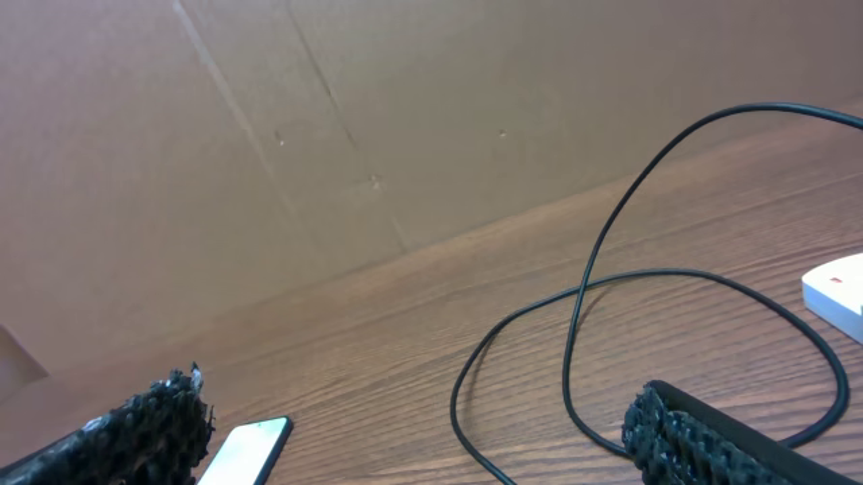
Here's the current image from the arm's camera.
To line the gripper up with the phone at (244, 460), it should move 16.8cm to the left and 27.6cm down.
Along the tool axis, the phone at (244, 460) sits beyond the tool tip by 20.4cm.
Measured against the claw, the white adapter at (834, 280) lies right.
Depth-wise, along the approach, the white adapter at (834, 280) lies in front of the fingers by 17.1cm.
